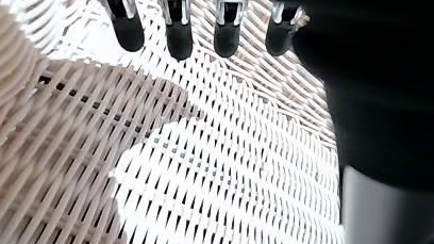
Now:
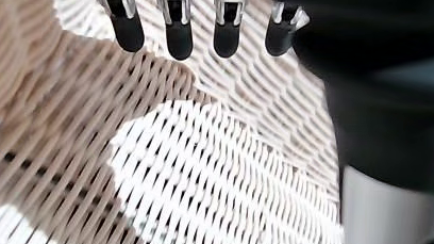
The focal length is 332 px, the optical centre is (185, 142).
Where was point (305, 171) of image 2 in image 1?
[307, 127]
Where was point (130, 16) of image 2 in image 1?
on the gripper
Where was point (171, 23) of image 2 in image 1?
on the gripper
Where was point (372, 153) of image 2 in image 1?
on the gripper
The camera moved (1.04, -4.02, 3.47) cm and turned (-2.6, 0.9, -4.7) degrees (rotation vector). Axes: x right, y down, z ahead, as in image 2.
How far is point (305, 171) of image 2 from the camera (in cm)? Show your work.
Same point in image 1: (307, 127)
Lens distortion: small
Without the rotation = (307, 127) rotated by (2.6, -0.9, 4.7) degrees = (303, 122)
Disparity in y = 122 − 171 = -49 px
Pixels from centre = 122 − 142 = -20 px
Depth = (focal length × move down − pixels from centre × move ahead) ÷ disparity = (332 × (-4.02) − (-20) × 3.47) ÷ (-49) = (-1334.64 − (-69.4)) ÷ (-49) = -1265.24 ÷ (-49) = 25.8 cm
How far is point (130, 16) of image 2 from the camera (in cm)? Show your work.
Same point in image 1: it moves with the camera, so can't triangulate
Depth ≈ 12.7 cm
